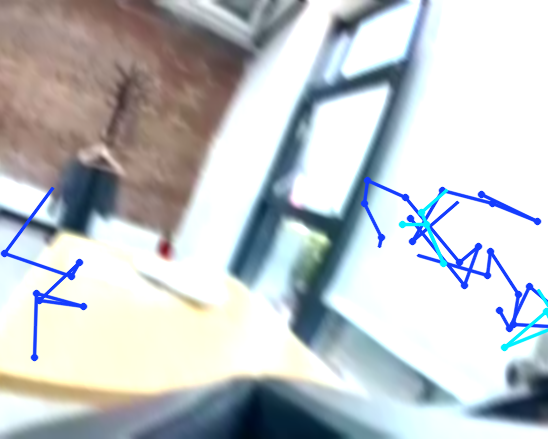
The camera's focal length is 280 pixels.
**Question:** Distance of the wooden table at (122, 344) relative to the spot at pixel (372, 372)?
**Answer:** About 915 mm.

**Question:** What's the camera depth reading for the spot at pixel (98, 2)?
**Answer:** About 2122 mm.

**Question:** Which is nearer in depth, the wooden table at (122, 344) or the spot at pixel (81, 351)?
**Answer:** The spot at pixel (81, 351).

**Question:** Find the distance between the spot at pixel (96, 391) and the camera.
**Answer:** About 274 mm.

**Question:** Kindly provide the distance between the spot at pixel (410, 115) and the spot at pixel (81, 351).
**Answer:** About 1369 mm.

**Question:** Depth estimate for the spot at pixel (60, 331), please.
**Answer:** About 331 mm.

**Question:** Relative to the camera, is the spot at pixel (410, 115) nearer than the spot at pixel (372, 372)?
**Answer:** No.

